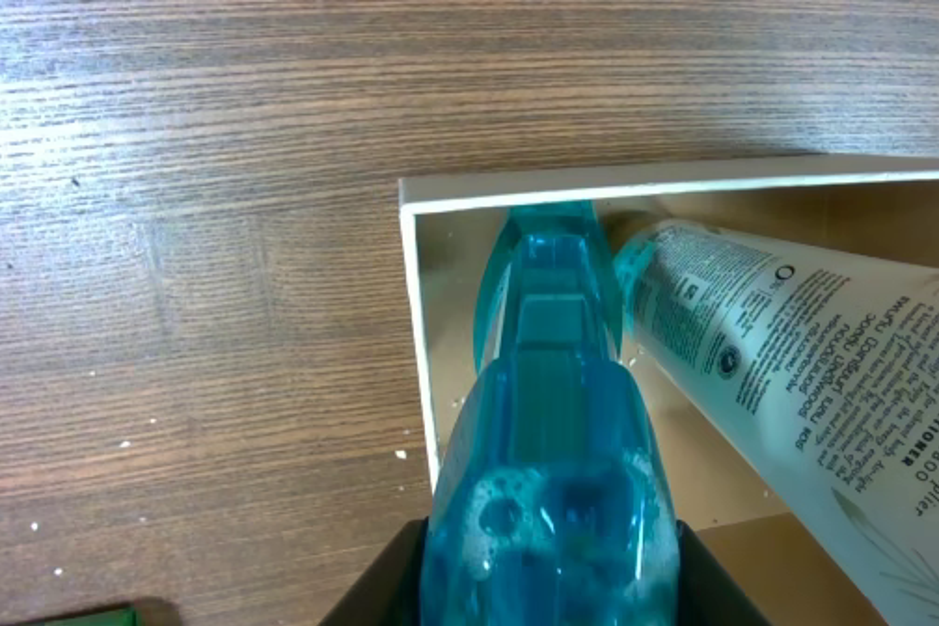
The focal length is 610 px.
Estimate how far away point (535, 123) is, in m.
0.227
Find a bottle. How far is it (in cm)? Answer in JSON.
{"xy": [921, 394], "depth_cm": 10.8}
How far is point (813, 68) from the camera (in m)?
0.244
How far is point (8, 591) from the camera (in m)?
0.238
